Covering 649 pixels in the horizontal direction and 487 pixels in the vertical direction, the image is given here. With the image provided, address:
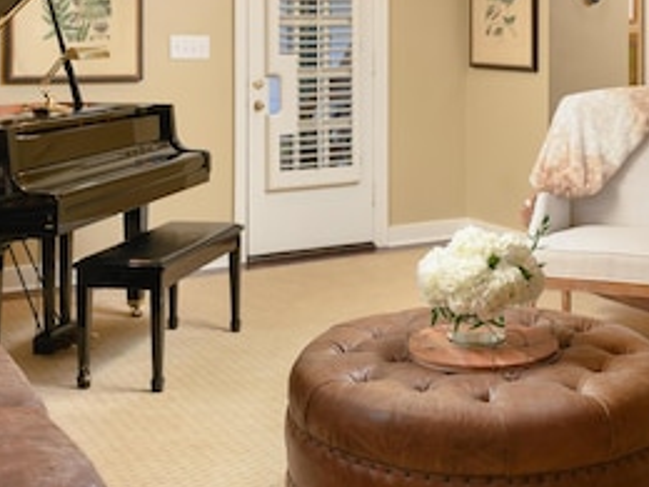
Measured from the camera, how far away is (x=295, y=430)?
2.83m

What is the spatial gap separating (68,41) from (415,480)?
4116 millimetres

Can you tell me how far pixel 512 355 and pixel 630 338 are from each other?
0.37 m

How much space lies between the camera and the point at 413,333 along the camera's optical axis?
10.4ft

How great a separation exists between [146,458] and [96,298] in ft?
7.54

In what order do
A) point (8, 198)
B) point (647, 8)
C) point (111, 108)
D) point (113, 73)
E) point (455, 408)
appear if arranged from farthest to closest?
1. point (647, 8)
2. point (113, 73)
3. point (111, 108)
4. point (8, 198)
5. point (455, 408)

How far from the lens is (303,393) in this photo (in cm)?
280

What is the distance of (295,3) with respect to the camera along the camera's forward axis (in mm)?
6668

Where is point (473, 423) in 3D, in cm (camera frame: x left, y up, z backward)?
(-32, -38, -251)

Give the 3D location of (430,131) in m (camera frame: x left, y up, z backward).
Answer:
(-0.66, 0.69, -7.19)

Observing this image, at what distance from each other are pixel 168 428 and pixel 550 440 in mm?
1859

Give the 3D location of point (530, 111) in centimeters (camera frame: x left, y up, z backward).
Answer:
(-120, 77, -672)

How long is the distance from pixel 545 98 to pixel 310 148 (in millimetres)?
1391

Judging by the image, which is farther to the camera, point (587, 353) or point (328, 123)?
point (328, 123)

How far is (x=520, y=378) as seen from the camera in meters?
2.76

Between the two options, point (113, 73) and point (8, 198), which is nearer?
point (8, 198)

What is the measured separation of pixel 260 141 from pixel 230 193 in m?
0.34

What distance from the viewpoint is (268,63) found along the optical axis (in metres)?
6.64

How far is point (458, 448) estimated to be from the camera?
2.50m

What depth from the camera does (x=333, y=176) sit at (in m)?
6.94

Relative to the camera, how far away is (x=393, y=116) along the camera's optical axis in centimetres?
705

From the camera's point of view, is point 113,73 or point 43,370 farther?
point 113,73

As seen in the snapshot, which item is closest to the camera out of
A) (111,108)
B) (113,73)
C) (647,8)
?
(111,108)
